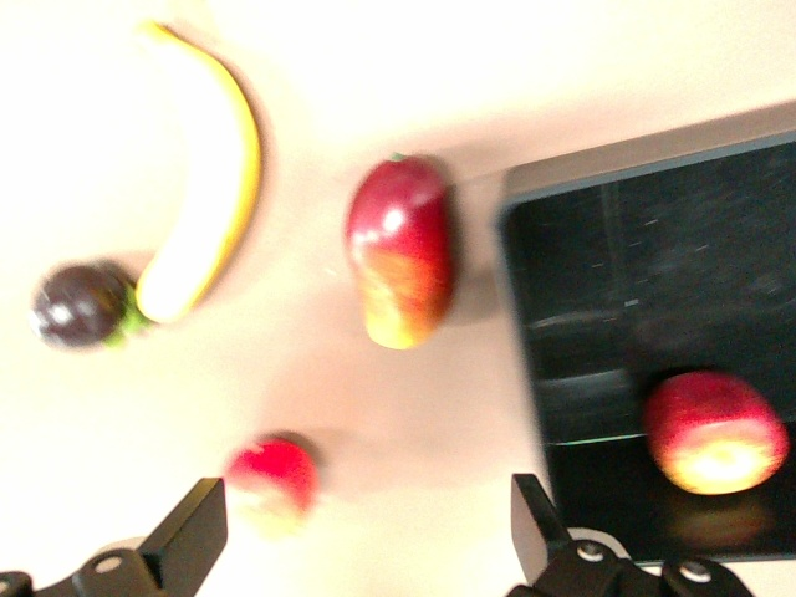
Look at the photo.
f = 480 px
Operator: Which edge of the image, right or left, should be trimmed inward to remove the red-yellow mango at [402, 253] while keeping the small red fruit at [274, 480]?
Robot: Right
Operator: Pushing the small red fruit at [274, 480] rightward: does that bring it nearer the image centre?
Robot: Yes
